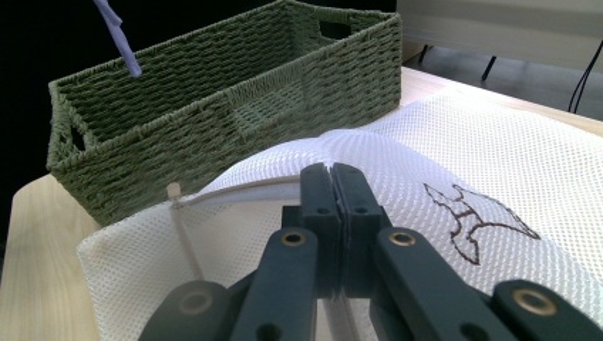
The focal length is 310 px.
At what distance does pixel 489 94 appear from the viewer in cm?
39.4

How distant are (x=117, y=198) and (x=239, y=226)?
0.16 metres

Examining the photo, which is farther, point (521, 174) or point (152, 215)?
point (521, 174)

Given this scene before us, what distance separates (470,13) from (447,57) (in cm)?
53.9

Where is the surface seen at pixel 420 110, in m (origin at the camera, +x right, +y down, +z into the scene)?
(0.150, -0.076, 0.384)

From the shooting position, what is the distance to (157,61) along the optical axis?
0.46m

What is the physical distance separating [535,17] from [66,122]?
1.47 metres

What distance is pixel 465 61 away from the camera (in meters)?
1.72

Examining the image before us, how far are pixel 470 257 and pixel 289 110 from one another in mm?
228

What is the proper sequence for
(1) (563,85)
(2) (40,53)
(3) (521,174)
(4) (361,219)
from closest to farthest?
1. (4) (361,219)
2. (3) (521,174)
3. (2) (40,53)
4. (1) (563,85)

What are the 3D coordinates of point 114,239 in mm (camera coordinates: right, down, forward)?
(-111, 41, 183)

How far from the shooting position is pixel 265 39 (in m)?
0.54

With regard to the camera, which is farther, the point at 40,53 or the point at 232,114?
the point at 40,53

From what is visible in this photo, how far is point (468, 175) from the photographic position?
29.6 cm

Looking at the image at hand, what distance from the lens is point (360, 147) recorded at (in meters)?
0.20

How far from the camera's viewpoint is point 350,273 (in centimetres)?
8.3

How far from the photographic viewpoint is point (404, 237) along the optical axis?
0.07 m
